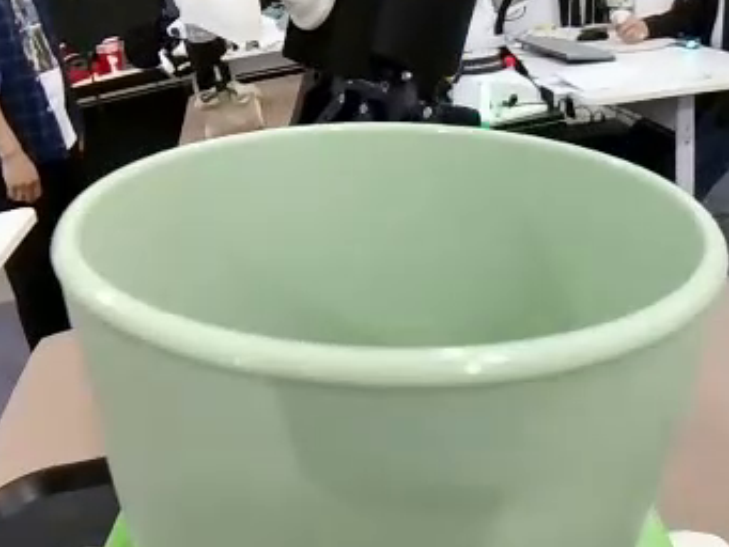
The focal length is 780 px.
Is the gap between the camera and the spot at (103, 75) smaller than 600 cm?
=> yes
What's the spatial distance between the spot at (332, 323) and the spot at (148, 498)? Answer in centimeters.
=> 6 cm
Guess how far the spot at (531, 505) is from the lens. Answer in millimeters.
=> Maybe 71 mm.
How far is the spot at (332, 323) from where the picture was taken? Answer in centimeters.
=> Roughly 14 cm.
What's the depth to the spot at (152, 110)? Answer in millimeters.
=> The camera is 3903 mm from the spot at (152, 110).
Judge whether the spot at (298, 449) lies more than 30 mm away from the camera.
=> yes
